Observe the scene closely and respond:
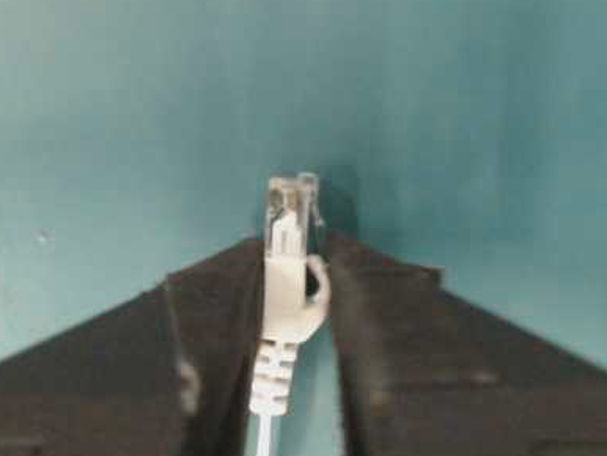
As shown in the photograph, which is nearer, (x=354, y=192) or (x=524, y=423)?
(x=524, y=423)

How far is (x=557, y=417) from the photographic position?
0.082 m

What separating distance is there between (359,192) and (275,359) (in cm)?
3.1

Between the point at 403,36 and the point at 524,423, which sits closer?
the point at 524,423

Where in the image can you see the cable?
(279, 342)

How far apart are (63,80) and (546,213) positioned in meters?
0.082

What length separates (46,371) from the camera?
0.290 feet

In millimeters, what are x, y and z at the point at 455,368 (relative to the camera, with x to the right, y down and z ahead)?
(14, 13, 92)

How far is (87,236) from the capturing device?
173mm

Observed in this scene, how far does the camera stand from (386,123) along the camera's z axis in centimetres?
16.7

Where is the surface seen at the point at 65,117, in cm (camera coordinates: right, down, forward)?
(-4.0, -1.9, 17.1)

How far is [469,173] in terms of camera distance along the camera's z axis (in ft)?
0.547

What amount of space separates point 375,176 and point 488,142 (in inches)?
0.75

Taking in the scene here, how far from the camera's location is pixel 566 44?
0.533 ft

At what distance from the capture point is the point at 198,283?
0.398 ft

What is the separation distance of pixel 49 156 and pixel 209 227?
0.097 ft

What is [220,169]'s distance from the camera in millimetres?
170
